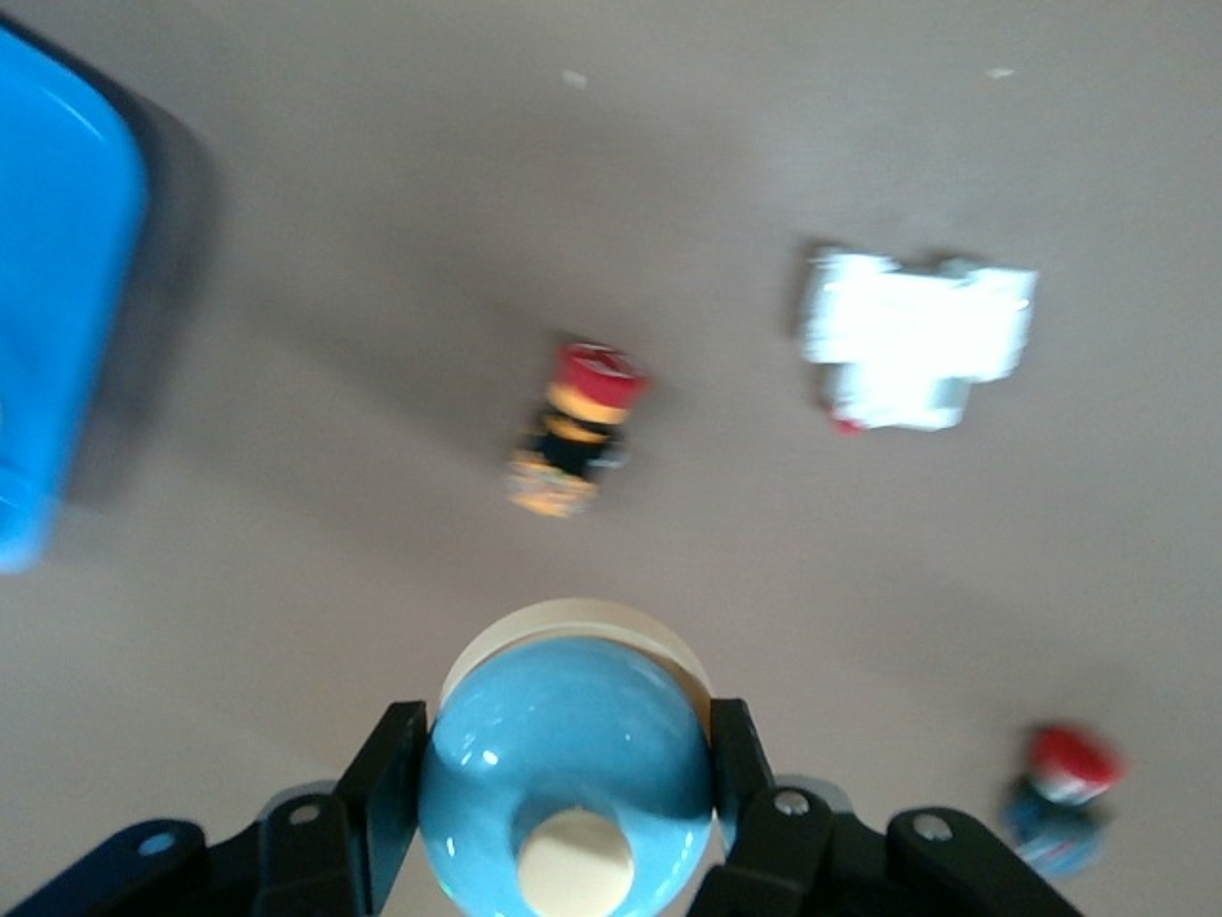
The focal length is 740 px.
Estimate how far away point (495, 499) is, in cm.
37.6
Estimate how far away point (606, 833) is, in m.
0.118
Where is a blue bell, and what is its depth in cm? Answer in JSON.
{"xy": [566, 774], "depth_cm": 12.4}
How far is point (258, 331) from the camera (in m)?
0.355
